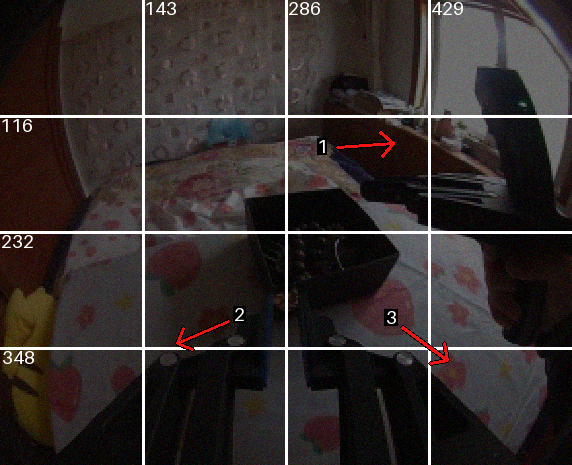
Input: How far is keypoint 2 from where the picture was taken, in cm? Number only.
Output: 17.4
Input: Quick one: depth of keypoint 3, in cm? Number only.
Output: 15.9
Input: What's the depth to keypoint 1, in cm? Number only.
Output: 132.1
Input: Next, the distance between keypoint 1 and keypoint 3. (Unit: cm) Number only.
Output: 155.2
